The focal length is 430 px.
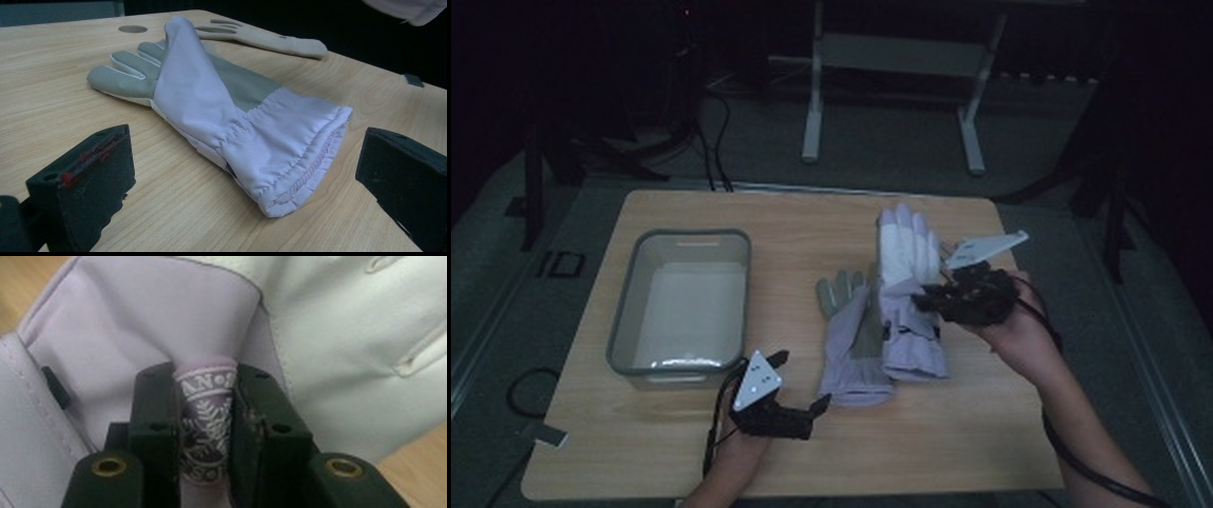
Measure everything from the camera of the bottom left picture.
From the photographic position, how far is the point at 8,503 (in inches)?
3.84

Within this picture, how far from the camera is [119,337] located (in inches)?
5.04

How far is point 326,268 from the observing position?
15.3cm

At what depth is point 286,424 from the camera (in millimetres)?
82

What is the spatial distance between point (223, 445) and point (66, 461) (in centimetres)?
4.0

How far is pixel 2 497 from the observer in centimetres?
9.8

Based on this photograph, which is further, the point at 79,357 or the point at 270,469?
the point at 79,357

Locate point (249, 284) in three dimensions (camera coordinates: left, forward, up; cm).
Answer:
(-0.7, 12.5, 2.8)

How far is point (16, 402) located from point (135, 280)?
1.88 inches

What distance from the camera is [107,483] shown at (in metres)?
0.065

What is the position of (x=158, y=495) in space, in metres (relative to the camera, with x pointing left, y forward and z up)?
(0.012, 0.077, -0.021)

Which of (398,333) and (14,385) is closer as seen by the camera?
(14,385)

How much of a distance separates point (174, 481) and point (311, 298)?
0.092 m

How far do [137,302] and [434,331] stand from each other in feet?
0.336

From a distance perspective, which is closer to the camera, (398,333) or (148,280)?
(148,280)

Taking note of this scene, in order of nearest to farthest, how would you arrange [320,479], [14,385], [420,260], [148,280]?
[320,479], [14,385], [148,280], [420,260]

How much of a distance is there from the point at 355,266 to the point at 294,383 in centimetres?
4.5

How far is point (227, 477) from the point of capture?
0.356 ft

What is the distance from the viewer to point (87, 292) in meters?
0.131

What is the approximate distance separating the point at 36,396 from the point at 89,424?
0.097 feet

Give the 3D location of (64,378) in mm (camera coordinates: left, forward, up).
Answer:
(52, 134, 1)

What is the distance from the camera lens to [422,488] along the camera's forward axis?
29.6 cm

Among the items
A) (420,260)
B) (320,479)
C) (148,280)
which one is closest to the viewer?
(320,479)
